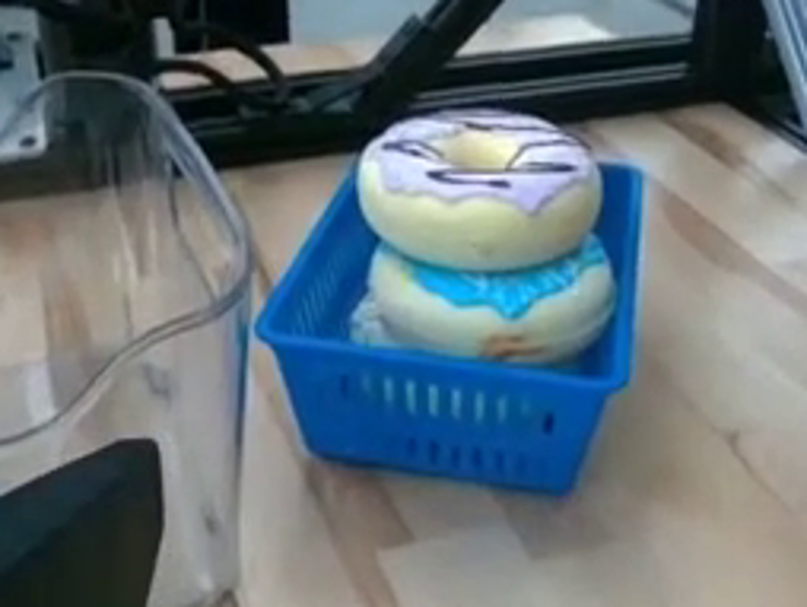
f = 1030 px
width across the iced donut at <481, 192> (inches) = 3
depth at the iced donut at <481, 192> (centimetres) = 32
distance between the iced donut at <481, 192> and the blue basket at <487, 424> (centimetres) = 7
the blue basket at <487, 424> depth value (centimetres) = 32
